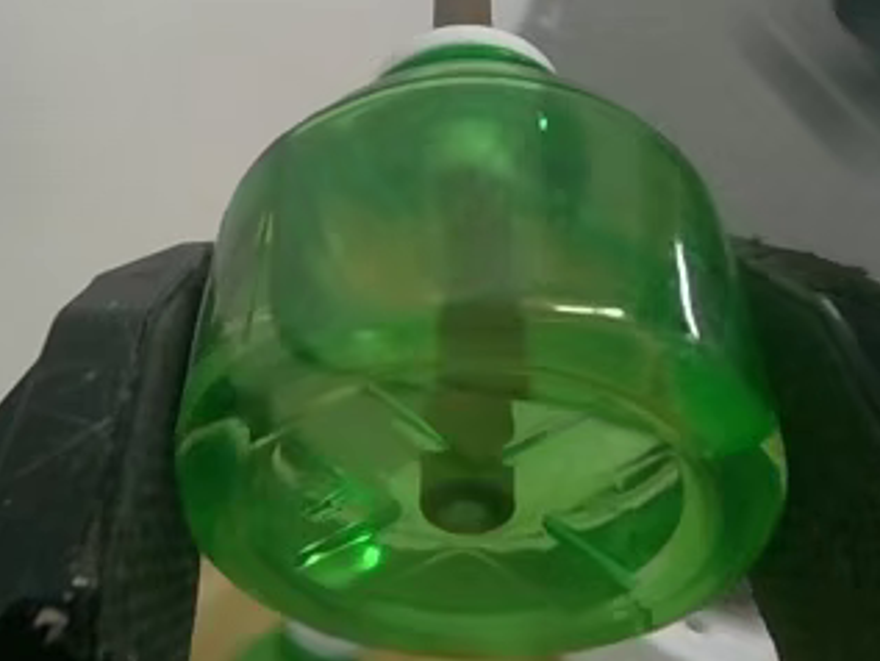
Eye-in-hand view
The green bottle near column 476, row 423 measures 2 inches across.
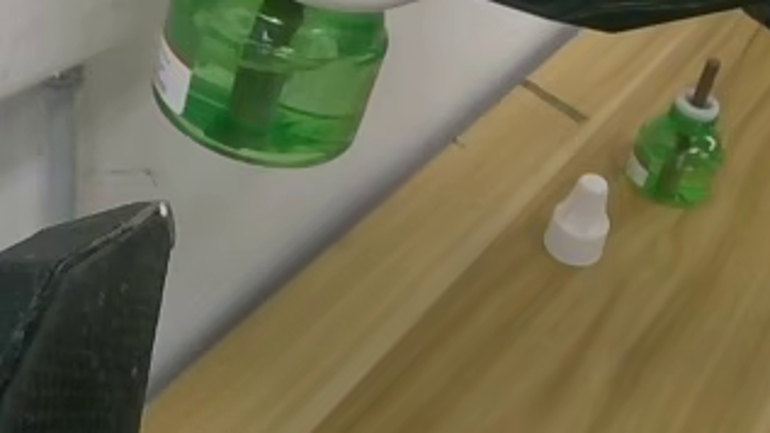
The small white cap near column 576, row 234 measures 1 inch across.
